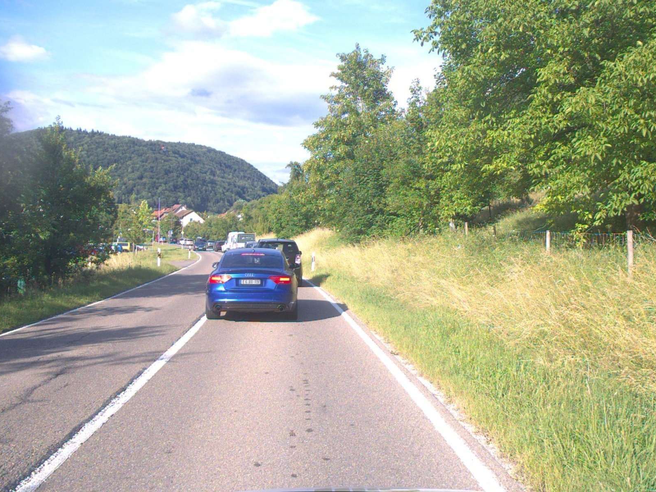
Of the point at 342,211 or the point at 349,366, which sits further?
the point at 342,211

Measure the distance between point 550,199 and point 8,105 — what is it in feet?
42.0

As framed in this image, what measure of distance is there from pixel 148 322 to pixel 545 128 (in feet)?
31.1

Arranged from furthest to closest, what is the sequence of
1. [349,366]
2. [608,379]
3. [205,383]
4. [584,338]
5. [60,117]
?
[60,117]
[349,366]
[584,338]
[205,383]
[608,379]

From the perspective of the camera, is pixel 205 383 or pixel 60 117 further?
pixel 60 117

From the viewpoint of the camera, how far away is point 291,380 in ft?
24.2

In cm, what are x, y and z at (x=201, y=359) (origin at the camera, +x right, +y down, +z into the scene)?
(-170, 145, 889)

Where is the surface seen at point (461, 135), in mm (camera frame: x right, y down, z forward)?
(3438, -2713, 16995)

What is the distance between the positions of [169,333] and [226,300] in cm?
146

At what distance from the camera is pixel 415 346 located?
9.43 meters

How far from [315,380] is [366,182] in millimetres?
33680

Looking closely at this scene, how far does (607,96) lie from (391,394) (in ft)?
27.9

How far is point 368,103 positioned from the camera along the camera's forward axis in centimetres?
4721

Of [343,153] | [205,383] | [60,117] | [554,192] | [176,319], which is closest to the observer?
[205,383]

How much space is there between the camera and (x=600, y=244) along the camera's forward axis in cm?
1635

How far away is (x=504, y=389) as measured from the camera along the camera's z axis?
6771 mm

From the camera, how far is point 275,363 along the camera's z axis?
8.44m

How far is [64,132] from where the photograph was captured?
22.4 metres

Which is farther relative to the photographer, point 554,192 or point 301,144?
point 301,144

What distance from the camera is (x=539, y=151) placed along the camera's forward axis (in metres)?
15.7

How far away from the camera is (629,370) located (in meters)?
6.28

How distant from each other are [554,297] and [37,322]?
9342 mm

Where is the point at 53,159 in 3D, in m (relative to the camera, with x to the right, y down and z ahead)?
(-9.18, -2.76, 22.16)
